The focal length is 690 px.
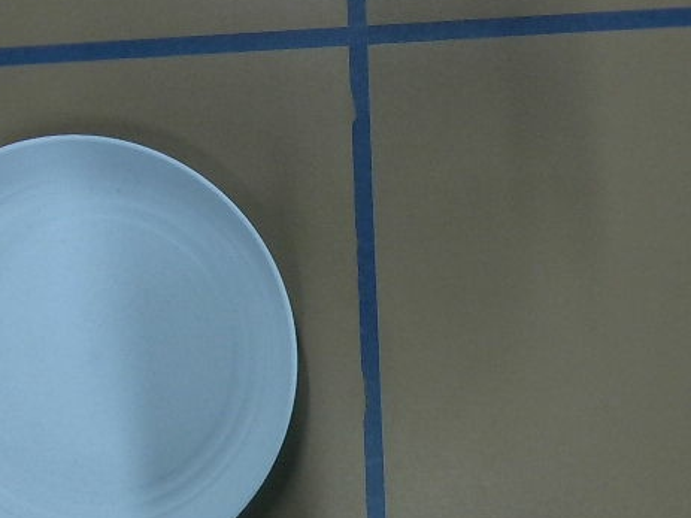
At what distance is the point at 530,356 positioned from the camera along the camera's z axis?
0.36m

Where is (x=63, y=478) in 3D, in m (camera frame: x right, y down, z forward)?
(-0.153, 0.119, 0.379)

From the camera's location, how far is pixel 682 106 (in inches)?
14.13

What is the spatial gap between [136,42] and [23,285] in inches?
5.74

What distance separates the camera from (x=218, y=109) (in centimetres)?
38.2

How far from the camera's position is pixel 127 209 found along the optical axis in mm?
379

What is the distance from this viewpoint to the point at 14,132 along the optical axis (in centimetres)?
39.3

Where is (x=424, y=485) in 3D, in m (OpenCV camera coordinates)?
(0.043, 0.122, 0.366)

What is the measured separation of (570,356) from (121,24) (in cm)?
30.2

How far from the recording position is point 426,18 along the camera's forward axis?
1.222 feet

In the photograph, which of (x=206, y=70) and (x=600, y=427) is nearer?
(x=600, y=427)

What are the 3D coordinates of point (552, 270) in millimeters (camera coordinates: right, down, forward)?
(111, 6, 363)

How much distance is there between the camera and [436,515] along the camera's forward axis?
14.36 inches

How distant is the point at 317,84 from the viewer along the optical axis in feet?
1.24

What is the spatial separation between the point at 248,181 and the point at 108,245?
83 millimetres

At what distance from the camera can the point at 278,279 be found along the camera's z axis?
1.157 ft

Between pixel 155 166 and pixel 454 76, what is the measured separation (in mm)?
163

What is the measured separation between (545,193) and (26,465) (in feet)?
1.04

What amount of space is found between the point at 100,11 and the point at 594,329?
1.042ft
